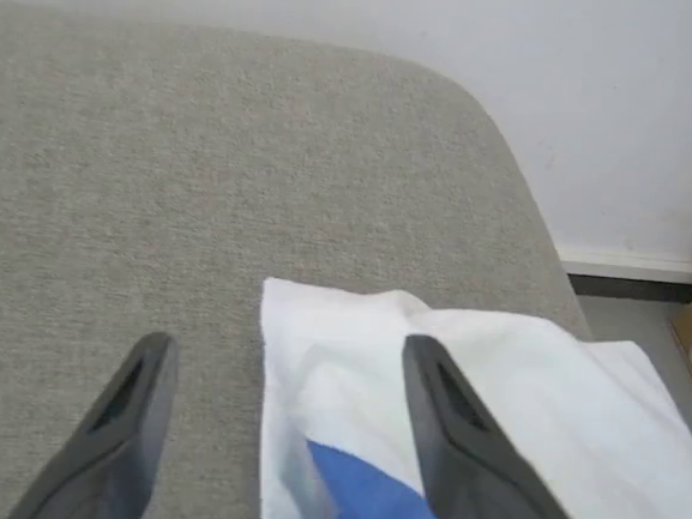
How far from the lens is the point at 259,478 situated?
184 mm

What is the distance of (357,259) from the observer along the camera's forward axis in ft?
0.856

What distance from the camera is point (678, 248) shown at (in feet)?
2.445

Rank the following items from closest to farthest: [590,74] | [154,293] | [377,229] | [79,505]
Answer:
1. [79,505]
2. [154,293]
3. [377,229]
4. [590,74]

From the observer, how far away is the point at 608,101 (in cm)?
56.6

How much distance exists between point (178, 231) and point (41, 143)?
77 millimetres

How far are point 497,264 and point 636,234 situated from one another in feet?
1.631

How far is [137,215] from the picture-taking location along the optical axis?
0.795 ft

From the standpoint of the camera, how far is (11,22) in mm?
316

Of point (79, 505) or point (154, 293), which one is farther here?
point (154, 293)

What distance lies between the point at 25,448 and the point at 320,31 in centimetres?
39.5

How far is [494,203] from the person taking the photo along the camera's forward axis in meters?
0.331

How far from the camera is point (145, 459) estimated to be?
8.5cm

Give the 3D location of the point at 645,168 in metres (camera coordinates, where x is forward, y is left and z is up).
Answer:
(0.636, -0.302, 0.090)

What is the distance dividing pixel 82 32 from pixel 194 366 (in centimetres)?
22.2

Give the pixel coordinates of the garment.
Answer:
[605, 433]

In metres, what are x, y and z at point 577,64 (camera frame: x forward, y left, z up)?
(0.532, -0.193, 0.162)

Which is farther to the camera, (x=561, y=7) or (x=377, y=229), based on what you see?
(x=561, y=7)
